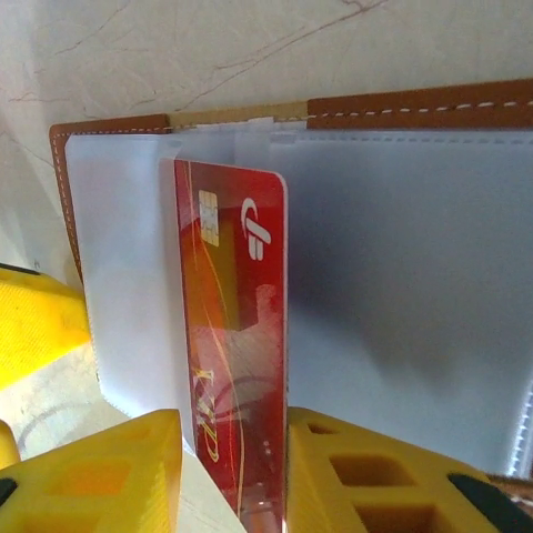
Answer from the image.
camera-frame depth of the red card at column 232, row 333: 4 inches
